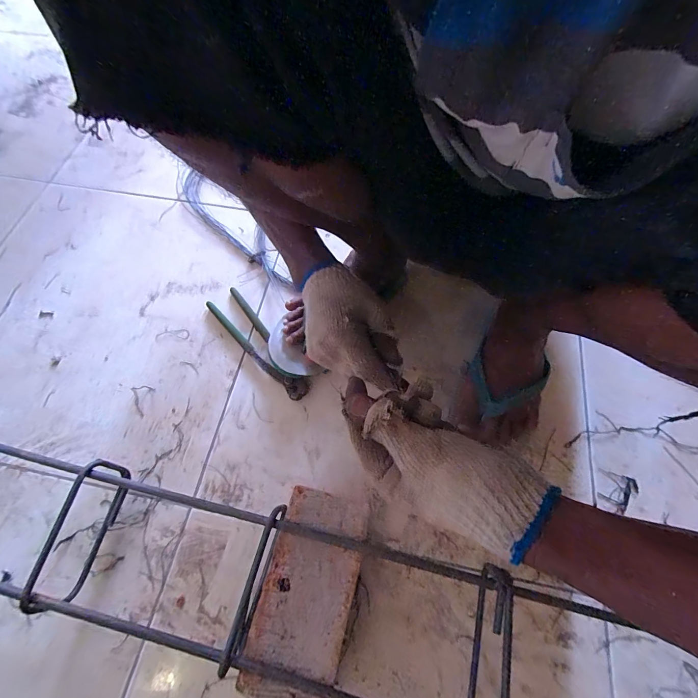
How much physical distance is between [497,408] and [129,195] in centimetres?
74.6

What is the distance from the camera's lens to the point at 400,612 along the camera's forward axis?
0.39 meters

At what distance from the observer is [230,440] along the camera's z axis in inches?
18.42

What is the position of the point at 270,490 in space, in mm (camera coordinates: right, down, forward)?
(-102, 183, 439)

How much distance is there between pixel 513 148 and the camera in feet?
0.62

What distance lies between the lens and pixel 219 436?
0.47 meters

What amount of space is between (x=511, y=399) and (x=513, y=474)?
255 mm

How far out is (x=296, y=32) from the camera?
8.41 inches

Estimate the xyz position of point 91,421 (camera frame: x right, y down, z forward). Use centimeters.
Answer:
(-35.5, 9.9, 46.9)

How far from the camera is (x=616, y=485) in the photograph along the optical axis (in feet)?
1.44

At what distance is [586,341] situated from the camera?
1.676 ft

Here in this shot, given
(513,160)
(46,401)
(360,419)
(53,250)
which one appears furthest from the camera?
(53,250)

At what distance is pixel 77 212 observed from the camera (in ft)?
2.06

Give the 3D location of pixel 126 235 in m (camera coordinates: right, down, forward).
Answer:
(-0.398, -0.204, 0.609)

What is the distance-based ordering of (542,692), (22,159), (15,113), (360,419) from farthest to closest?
(15,113) → (22,159) → (542,692) → (360,419)

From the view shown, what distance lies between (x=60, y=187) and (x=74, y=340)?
0.36 m

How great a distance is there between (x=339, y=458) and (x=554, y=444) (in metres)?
0.29

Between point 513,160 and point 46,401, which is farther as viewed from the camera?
point 46,401

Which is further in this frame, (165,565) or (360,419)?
(165,565)

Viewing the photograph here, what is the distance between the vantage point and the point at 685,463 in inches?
17.57

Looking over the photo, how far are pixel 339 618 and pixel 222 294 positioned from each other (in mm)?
467

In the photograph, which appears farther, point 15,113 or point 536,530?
point 15,113

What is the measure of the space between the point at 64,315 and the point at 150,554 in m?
0.39
